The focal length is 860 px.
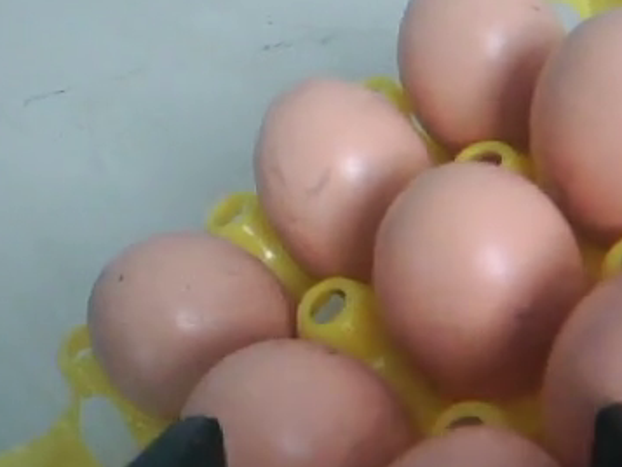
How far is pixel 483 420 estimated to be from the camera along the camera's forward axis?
0.146 m

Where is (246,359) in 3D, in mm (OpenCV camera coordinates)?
(-11, 23, 155)

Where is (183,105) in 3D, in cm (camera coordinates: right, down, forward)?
(-5.2, -5.3, 36.2)

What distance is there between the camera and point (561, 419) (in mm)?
126

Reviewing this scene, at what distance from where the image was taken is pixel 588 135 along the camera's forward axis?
0.518 ft

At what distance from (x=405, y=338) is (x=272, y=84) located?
0.206 m

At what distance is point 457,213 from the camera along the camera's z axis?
0.480 feet

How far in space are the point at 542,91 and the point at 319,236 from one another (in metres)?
0.055

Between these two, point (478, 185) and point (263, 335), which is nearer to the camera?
point (478, 185)

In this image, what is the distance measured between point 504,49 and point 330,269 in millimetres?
62

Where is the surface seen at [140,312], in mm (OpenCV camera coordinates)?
(-34, 16, 178)

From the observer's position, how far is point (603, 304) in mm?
128

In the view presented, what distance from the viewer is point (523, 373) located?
14.9 cm

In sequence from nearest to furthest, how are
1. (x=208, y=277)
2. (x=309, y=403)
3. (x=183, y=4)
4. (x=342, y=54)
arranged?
(x=309, y=403)
(x=208, y=277)
(x=342, y=54)
(x=183, y=4)

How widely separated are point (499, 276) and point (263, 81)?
222 millimetres

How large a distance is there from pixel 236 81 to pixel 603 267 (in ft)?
0.738

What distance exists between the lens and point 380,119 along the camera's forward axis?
0.185 meters

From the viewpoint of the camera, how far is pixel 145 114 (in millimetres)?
371

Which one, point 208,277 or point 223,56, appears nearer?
point 208,277

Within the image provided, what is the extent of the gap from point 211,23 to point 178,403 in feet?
0.821

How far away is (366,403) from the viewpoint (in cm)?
14.7

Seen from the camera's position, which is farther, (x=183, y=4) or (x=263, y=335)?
(x=183, y=4)

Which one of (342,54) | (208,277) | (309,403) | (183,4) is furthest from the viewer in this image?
(183,4)
